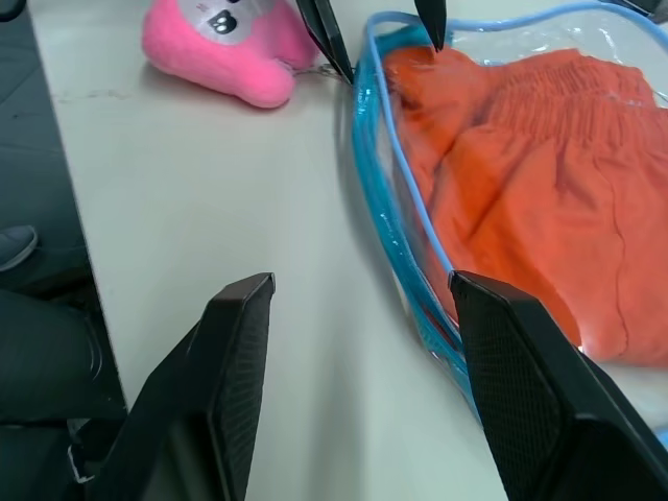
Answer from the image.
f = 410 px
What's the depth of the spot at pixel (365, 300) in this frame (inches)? 7.1 in, roughly.
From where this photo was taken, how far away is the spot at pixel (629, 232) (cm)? Estimated at 18.8 cm.
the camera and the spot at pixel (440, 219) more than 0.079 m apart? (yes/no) Yes
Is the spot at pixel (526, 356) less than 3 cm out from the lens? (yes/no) No
